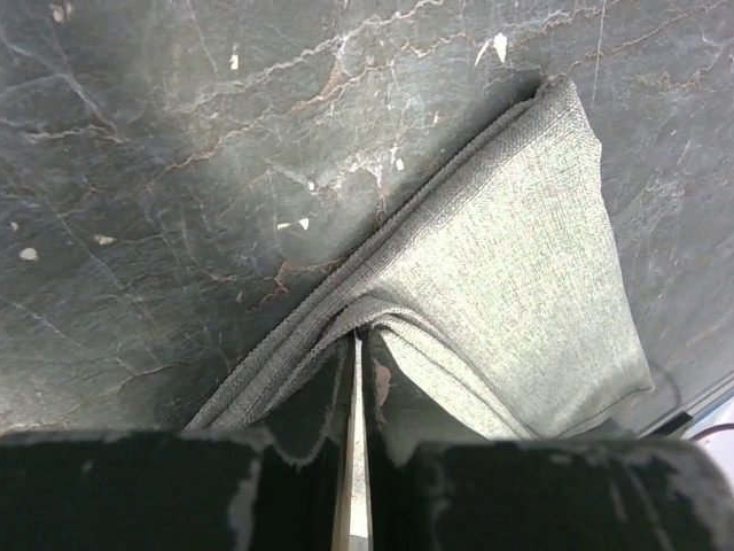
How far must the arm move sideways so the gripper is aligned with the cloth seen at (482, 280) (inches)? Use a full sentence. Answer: The horizontal offset in the image from the tool tip to the cloth is 1.7 inches to the right.
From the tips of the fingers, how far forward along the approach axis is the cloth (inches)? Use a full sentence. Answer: Moving straight along its axis, the tool tip reaches the level of the cloth after 1.1 inches.
